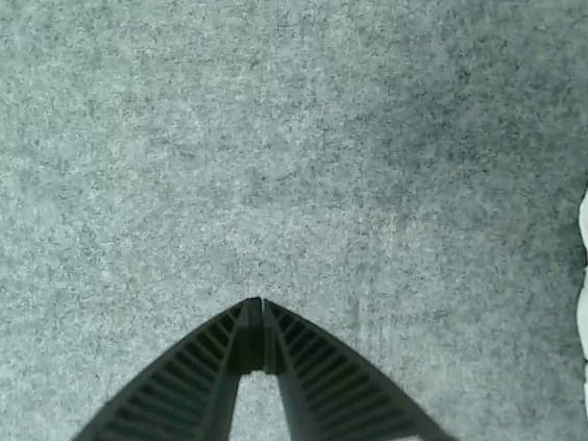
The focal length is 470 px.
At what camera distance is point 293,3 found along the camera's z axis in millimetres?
239

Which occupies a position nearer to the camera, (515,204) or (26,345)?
(515,204)

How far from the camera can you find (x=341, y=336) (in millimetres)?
244

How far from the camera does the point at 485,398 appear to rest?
0.772 feet

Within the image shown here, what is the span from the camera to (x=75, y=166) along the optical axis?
0.260m

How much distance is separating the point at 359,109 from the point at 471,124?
0.054 meters

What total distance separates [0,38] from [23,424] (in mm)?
222

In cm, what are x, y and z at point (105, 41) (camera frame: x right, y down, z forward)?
(-10.1, -9.6, 25.4)

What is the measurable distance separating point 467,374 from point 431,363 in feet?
0.060

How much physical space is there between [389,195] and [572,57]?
0.341ft

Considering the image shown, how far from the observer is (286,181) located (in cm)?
24.3

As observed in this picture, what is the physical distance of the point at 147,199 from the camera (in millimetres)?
255

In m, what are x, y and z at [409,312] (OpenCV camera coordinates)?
(0.058, 0.047, 0.238)

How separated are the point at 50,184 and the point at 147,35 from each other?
0.319 feet

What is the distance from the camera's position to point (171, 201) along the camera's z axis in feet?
0.831

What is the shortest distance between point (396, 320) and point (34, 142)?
8.63 inches

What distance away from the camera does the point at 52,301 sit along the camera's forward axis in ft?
0.877

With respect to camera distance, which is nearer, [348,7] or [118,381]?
[348,7]

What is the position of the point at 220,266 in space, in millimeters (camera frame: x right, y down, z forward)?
(-39, 25, 251)

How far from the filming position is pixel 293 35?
240 mm

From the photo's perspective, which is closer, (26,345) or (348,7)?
(348,7)
